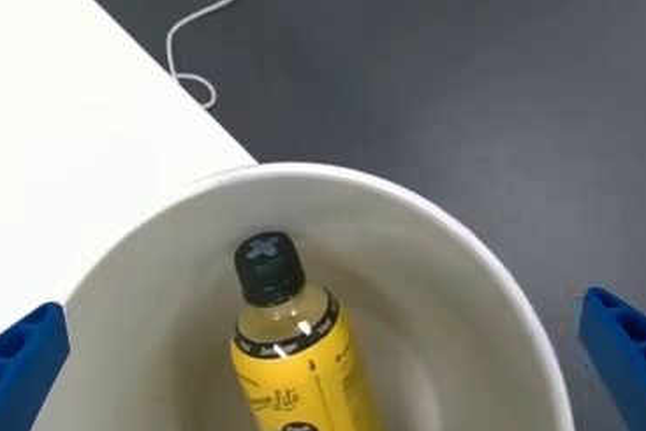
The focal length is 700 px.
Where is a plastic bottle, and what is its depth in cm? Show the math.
Pixel: (314, 410)
Edge pixels: (255, 422), (369, 385)
Size in the image = √((369 − 255)² + (422 − 385)²) = 120 px
Physical size ≈ 6.0 cm
Depth = focal length × physical size / size in the image = 700 × 6.0 / 120 = 35.0 cm
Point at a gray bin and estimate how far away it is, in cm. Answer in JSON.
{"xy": [141, 393], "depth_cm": 35.8}
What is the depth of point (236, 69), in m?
1.39
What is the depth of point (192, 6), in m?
1.46
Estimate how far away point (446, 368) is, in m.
0.40
